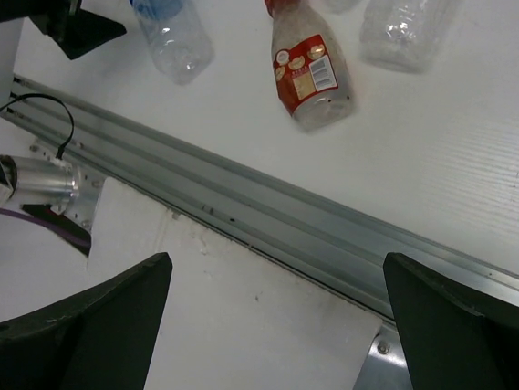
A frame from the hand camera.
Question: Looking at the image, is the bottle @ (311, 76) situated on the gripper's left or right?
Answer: Right

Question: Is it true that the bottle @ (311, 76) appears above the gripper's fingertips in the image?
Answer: Yes

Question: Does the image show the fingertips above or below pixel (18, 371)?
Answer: Above

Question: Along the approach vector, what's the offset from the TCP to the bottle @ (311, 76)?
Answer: 19.9cm

